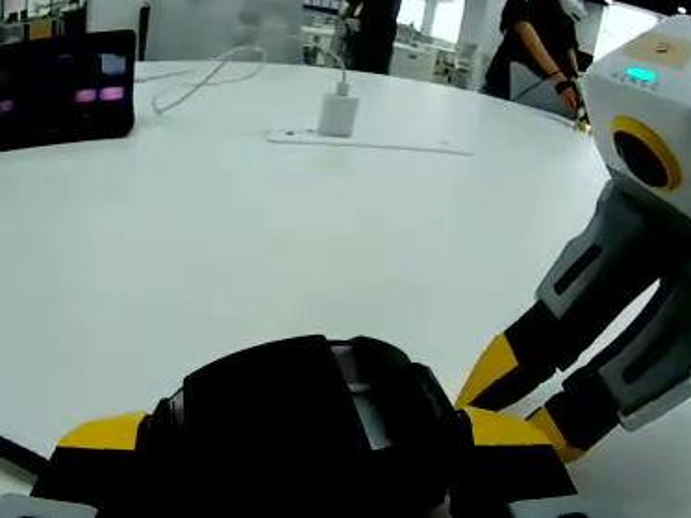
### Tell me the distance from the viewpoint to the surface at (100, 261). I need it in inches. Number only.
8.8

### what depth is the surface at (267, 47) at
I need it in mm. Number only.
989

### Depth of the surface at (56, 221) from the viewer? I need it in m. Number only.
0.245

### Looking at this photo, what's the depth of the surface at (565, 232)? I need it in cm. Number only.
39.8

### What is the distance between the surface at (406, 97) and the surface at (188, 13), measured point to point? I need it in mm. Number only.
649

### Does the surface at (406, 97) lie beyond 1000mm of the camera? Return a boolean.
False

